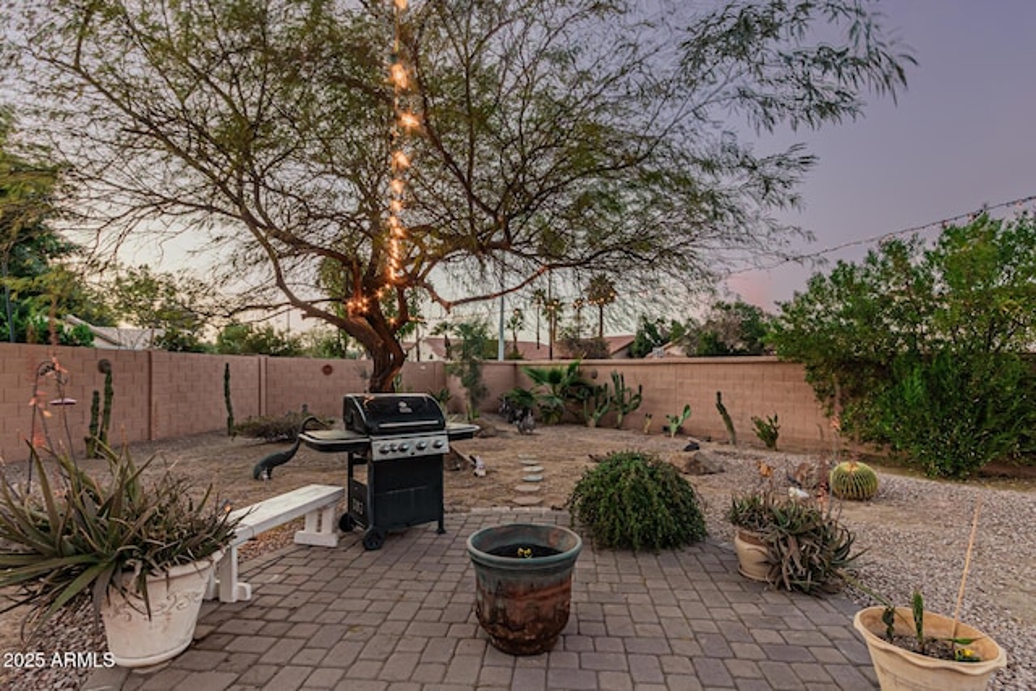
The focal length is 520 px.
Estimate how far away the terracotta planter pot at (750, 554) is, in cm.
367.9
